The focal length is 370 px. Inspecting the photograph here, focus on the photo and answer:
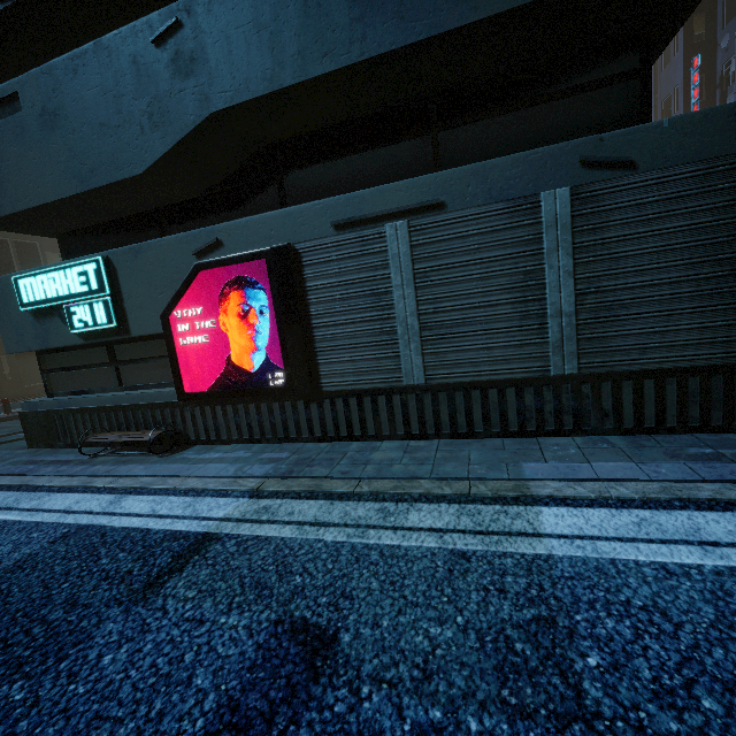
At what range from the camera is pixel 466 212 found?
4.56 metres

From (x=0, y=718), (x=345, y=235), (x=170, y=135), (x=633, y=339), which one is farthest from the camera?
(x=170, y=135)

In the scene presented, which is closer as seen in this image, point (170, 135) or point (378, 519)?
point (378, 519)

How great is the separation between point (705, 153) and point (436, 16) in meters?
3.35

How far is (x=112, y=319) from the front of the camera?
6.37 meters

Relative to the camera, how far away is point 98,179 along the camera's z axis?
6.07 metres

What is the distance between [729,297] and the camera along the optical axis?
398 centimetres

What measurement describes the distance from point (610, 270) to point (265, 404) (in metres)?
5.03

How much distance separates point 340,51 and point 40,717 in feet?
21.9

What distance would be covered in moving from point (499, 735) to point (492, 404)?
360 centimetres

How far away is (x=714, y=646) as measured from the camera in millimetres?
1922

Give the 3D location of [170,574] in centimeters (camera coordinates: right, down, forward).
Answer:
(-166, 174, 310)

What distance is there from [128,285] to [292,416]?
144 inches

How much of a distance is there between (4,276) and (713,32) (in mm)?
32790

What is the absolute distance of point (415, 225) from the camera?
475 centimetres

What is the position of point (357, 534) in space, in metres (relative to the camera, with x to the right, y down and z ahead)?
(-0.10, 1.50, 3.31)

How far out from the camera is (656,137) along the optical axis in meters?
3.96

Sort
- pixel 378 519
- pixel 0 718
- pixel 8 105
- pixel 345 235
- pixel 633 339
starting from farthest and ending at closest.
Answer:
1. pixel 8 105
2. pixel 345 235
3. pixel 633 339
4. pixel 378 519
5. pixel 0 718

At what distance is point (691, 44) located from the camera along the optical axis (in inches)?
790

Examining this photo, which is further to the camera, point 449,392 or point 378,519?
point 449,392

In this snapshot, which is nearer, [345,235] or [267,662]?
[267,662]

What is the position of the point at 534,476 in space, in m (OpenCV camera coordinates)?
(1.72, 1.13, 3.82)

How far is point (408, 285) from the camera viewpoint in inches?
194
